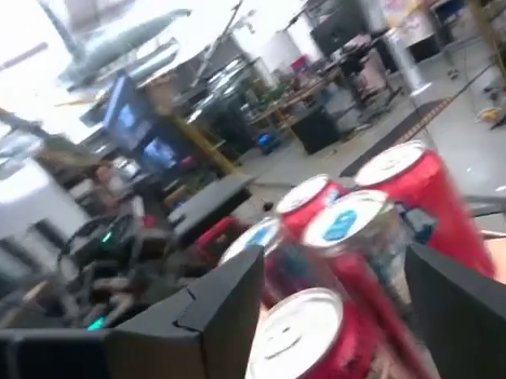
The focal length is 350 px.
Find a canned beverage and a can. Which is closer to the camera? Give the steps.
Canned beverage: at (319, 190), depth ≈ 30.5 cm
Can: at (405, 173), depth ≈ 23.7 cm
Compare the depths: 23.7 < 30.5
Closer to the camera: can
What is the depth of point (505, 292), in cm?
7.2
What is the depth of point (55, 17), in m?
3.81
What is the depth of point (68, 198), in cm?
414.3
